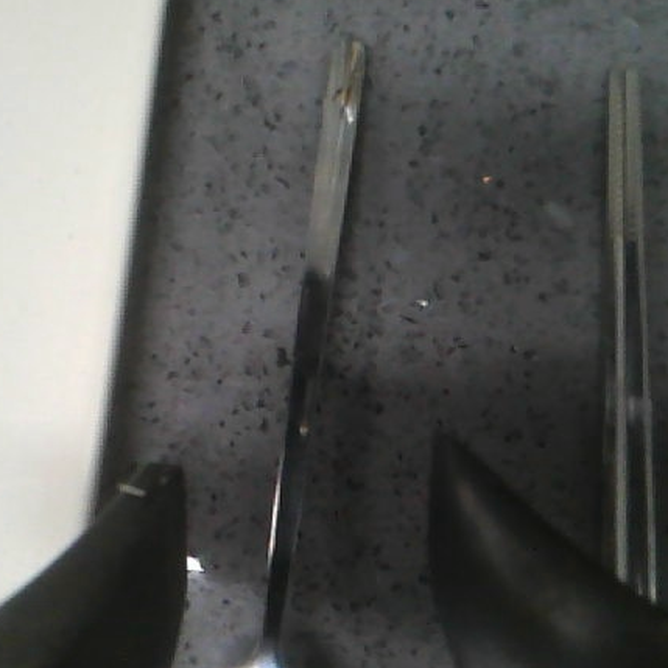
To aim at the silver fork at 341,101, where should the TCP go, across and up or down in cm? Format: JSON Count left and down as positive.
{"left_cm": -1, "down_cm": -5}

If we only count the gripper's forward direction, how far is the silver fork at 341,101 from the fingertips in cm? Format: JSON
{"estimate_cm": 9}

